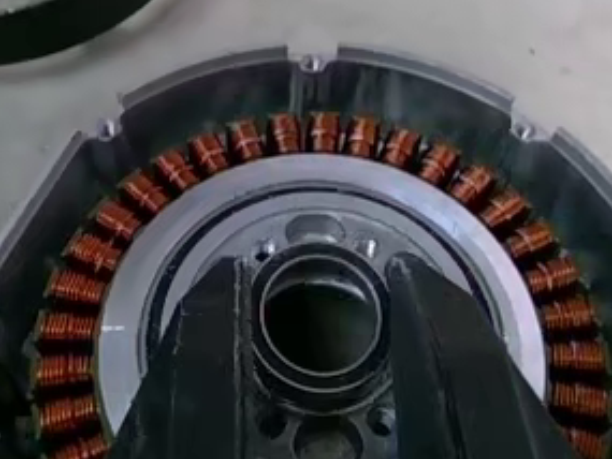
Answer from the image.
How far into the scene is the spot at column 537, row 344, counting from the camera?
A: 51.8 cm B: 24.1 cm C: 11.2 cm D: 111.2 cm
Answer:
C: 11.2 cm
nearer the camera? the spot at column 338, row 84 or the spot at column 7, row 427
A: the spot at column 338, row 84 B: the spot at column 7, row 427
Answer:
B: the spot at column 7, row 427
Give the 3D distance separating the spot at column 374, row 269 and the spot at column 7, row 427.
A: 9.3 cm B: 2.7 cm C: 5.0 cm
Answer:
C: 5.0 cm
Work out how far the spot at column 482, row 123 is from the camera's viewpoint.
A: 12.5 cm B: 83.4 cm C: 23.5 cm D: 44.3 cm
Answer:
A: 12.5 cm
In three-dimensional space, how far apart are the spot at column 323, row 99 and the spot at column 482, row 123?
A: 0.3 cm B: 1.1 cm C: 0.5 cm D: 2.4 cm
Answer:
D: 2.4 cm
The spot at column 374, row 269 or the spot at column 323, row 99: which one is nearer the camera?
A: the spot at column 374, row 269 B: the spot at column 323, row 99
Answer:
A: the spot at column 374, row 269
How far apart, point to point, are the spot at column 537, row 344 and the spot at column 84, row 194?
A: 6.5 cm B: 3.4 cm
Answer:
A: 6.5 cm
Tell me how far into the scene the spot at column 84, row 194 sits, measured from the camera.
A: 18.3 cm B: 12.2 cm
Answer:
B: 12.2 cm
